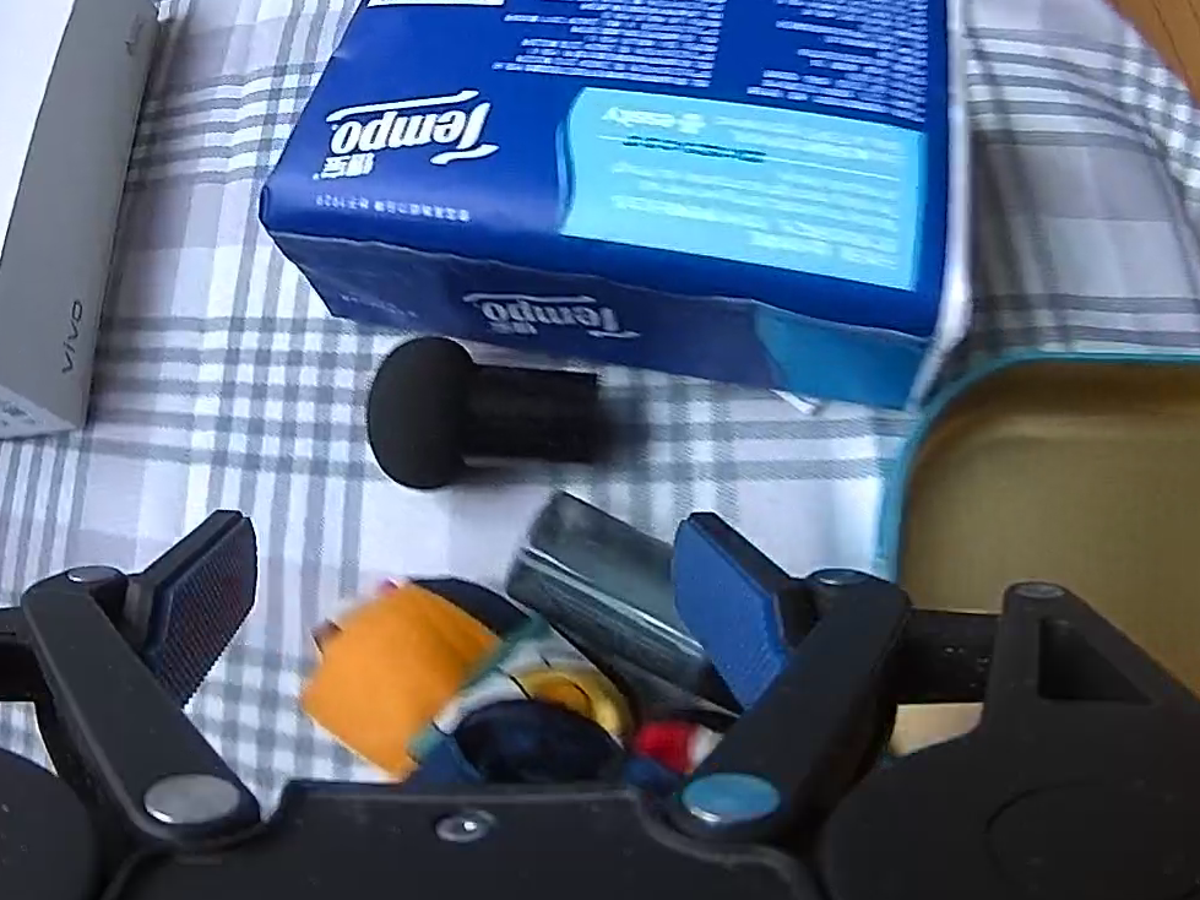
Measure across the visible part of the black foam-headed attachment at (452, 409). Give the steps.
Actual span: about 5.7 cm
Endpoints: (365, 424), (599, 384)
Span in the image = sqrt((599 - 365)^2 + (424 - 384)^2) = 237 px
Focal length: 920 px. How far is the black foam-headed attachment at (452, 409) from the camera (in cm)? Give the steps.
Depth = focal length * actual span / span in the image = 920 * 5.7 / 237 = 22.1 cm
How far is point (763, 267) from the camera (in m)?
0.172
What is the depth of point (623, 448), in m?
0.226
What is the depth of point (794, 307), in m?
0.173
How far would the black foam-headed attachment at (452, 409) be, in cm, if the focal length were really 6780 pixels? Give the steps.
Depth = focal length * actual span / span in the image = 6780 * 5.7 / 237 = 163.1 cm
